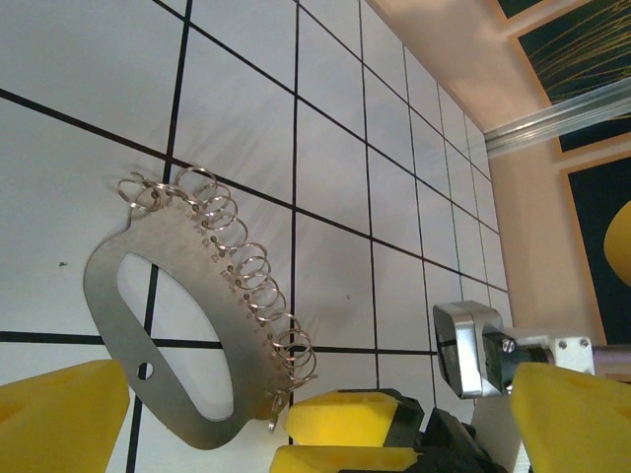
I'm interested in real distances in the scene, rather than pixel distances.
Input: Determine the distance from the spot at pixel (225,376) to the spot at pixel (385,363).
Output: 164 mm
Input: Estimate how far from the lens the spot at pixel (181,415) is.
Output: 194 mm
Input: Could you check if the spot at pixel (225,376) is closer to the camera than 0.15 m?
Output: no
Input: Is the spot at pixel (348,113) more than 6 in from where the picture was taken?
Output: yes
